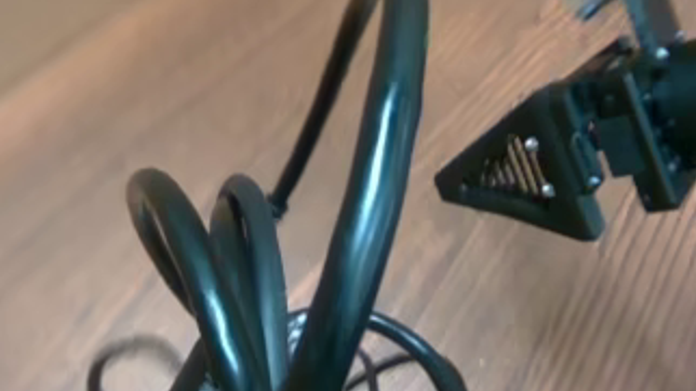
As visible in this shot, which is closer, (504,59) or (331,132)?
(331,132)

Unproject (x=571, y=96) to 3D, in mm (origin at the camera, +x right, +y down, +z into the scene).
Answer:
(93, -43, 304)

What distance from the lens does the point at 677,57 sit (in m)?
0.311

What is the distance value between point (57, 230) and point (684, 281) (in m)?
0.506

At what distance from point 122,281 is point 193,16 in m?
0.323

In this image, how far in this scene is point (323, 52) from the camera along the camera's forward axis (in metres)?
0.714

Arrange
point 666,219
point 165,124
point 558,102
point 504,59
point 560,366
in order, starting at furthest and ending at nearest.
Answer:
point 504,59
point 165,124
point 666,219
point 560,366
point 558,102

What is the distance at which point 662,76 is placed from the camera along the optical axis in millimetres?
310

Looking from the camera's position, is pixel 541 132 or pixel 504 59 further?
pixel 504 59

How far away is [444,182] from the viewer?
0.360 meters

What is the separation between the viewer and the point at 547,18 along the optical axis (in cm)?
74.9

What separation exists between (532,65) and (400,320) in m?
0.309

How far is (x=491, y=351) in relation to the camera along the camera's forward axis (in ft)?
1.770

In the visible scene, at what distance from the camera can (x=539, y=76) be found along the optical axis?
0.701 meters

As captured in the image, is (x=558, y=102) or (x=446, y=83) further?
(x=446, y=83)

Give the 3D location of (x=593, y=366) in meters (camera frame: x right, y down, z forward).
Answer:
(0.173, 0.120, 0.537)

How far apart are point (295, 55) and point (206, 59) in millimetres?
92

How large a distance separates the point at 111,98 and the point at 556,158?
0.491m

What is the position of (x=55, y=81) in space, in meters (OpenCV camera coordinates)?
(-0.299, -0.116, 0.683)

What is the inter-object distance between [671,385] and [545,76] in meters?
0.304

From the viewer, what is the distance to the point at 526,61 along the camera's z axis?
0.712 metres

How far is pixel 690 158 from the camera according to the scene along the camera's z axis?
31.9cm

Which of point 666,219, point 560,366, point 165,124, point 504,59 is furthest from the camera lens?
point 504,59
